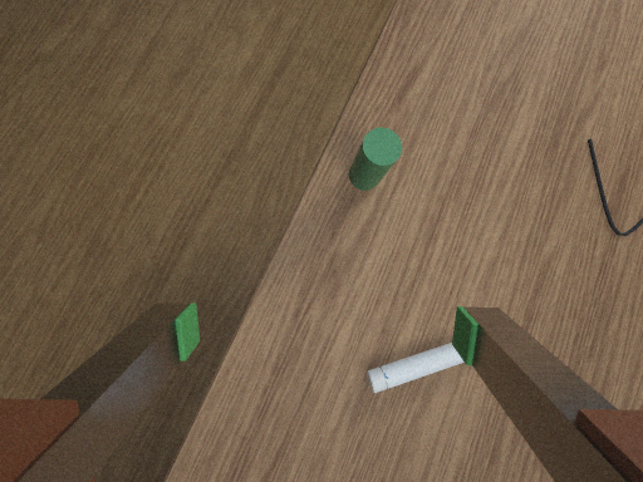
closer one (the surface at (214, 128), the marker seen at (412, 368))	The marker seen at (412, 368)
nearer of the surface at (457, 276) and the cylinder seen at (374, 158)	The cylinder seen at (374, 158)
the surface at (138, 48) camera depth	1060mm
